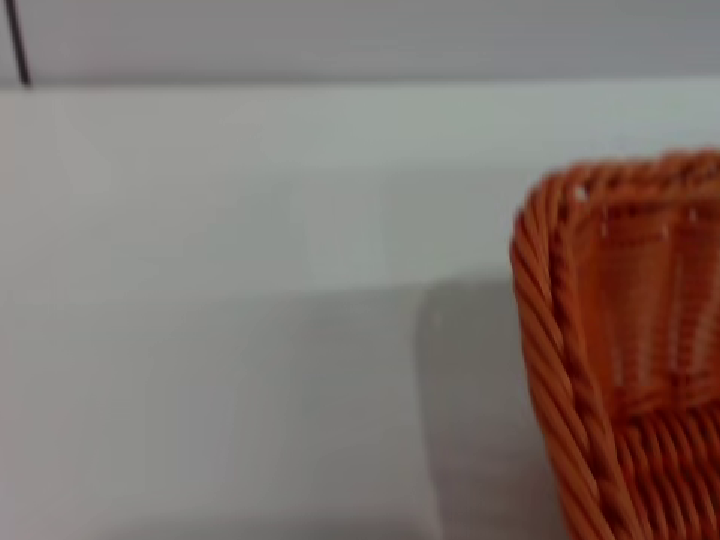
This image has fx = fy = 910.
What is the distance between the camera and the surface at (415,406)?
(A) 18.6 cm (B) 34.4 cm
B
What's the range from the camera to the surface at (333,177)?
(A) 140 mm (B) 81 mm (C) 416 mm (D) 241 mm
C
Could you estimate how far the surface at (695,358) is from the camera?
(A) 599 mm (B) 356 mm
B
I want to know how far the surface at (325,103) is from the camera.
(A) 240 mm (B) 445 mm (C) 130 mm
B
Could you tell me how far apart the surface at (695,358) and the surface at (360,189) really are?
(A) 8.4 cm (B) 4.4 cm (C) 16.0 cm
C
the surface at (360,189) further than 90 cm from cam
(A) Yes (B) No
B
